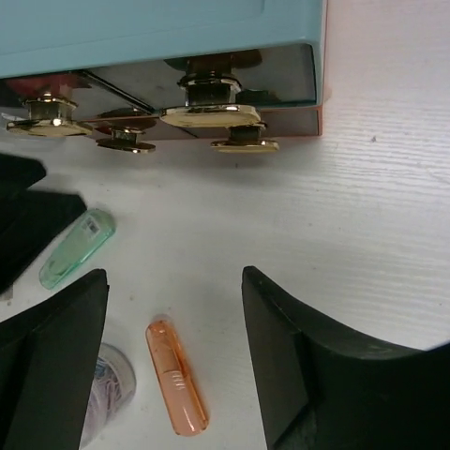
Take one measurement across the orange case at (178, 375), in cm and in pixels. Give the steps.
True size ≈ 2.6 cm
Endpoints: (158, 382), (191, 371)
Size in the image = √((191 − 158)² + (382 − 371)²) = 35 px
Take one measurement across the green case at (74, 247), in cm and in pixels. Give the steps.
True size ≈ 2.5 cm
Endpoints: (64, 237), (86, 259)
Size in the image = √((86 − 64)² + (259 − 237)²) = 31 px
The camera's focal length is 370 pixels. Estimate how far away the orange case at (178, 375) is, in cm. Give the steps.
Depth = focal length × true size ÷ size in the image = 370 × 2.6 ÷ 35 = 27.5 cm
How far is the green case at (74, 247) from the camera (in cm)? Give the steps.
Depth = focal length × true size ÷ size in the image = 370 × 2.5 ÷ 31 = 29.8 cm
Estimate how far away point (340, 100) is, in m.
0.23
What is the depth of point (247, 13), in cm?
10.6
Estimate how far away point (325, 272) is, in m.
0.24
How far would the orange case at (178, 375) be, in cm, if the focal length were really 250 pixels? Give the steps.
Depth = focal length × true size ÷ size in the image = 250 × 2.6 ÷ 35 = 18.6 cm
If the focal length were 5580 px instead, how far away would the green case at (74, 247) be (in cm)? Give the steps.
Depth = focal length × true size ÷ size in the image = 5580 × 2.5 ÷ 31 = 450.0 cm
